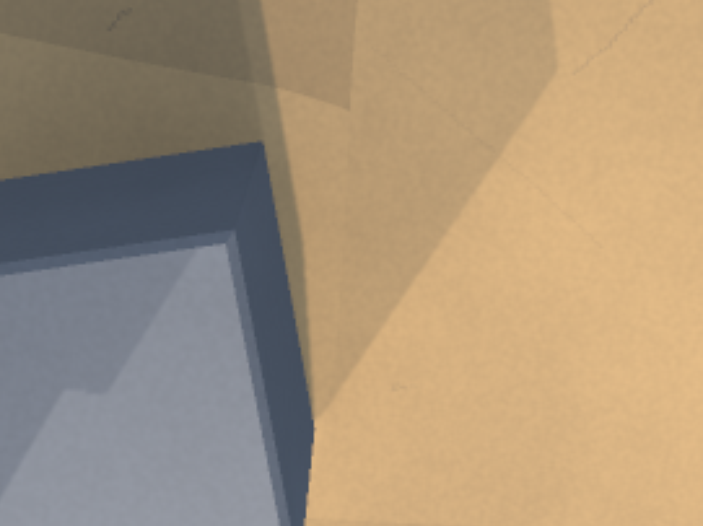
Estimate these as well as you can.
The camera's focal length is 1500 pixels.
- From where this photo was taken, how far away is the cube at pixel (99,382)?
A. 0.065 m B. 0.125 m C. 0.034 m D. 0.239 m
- B
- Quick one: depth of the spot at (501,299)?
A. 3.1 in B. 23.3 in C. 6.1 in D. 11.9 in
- C
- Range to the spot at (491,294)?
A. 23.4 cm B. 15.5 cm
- B
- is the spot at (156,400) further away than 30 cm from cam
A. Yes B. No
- B
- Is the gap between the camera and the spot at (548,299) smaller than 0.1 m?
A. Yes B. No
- B
